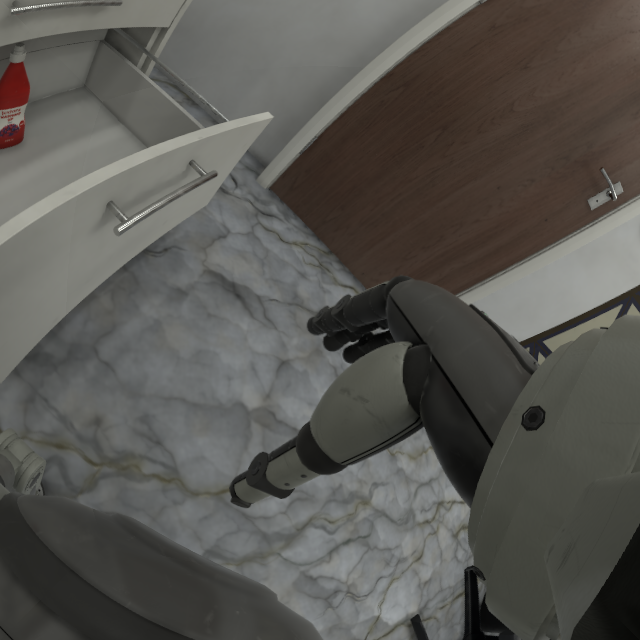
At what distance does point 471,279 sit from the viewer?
112.3cm

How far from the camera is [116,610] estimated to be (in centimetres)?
6.8

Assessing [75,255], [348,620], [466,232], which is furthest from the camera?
[466,232]

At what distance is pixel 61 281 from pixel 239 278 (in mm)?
593

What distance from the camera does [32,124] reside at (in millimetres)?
409

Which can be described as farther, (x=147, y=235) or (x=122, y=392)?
(x=122, y=392)

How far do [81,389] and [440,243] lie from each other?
1146 millimetres

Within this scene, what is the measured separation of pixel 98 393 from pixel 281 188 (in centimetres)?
94.1

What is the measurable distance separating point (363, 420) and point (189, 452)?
0.665 meters

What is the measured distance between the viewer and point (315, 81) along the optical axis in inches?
36.54

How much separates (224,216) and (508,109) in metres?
0.950

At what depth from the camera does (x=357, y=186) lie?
1.051 metres

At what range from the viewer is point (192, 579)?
112mm

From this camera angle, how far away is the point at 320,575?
666 mm

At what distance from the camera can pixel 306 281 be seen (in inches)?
43.28

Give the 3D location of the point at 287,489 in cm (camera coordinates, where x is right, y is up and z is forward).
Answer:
(-1.2, -6.0, 10.4)

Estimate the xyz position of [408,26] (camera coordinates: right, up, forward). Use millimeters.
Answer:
(283, 940, 704)

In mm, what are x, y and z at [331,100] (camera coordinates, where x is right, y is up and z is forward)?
(37, 697, 862)

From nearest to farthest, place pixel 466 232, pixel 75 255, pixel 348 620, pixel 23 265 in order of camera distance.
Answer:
pixel 23 265
pixel 75 255
pixel 348 620
pixel 466 232

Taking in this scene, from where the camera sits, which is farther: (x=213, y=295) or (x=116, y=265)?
(x=213, y=295)

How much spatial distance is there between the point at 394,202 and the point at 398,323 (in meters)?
1.059

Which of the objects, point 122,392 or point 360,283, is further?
point 360,283

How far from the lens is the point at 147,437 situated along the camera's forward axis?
0.568 metres
